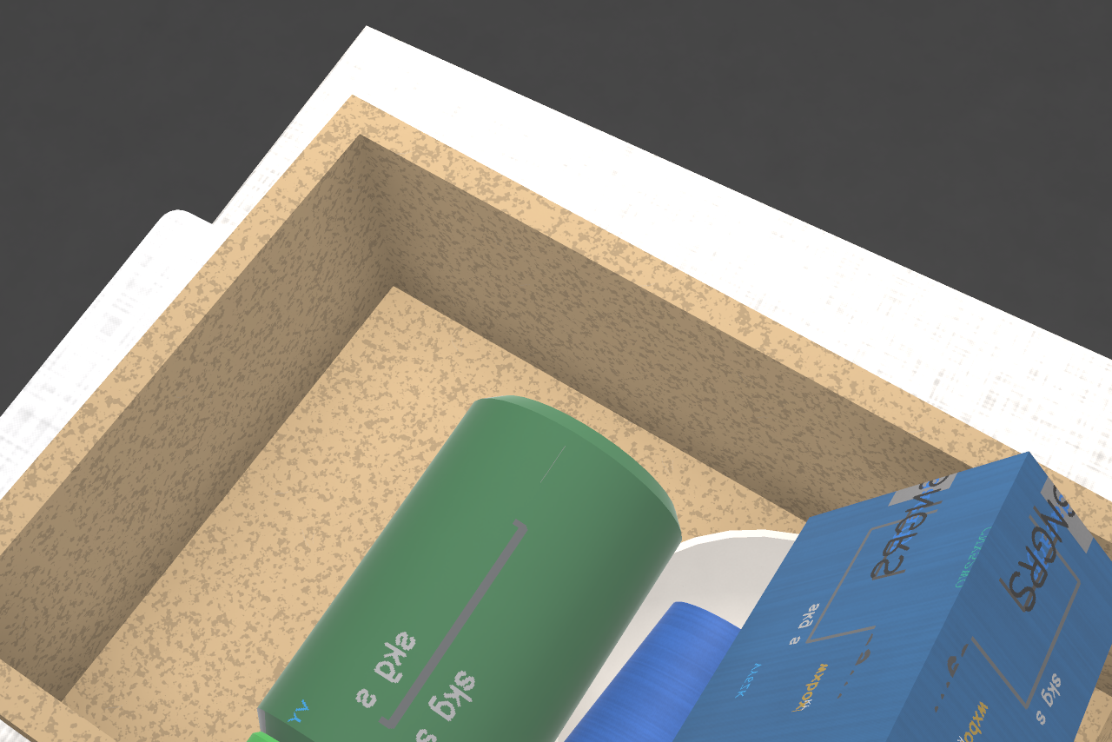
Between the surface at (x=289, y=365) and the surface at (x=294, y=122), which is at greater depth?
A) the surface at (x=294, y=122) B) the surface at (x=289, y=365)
A
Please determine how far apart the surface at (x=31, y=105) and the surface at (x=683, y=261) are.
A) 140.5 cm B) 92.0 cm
A
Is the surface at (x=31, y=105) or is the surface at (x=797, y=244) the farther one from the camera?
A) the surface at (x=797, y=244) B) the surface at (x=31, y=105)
B
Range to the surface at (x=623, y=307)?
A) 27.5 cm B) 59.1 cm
B
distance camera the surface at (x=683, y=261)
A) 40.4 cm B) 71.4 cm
B
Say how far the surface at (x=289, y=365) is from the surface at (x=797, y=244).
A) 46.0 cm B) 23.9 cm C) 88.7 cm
B
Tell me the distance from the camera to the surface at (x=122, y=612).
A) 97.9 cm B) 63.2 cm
B
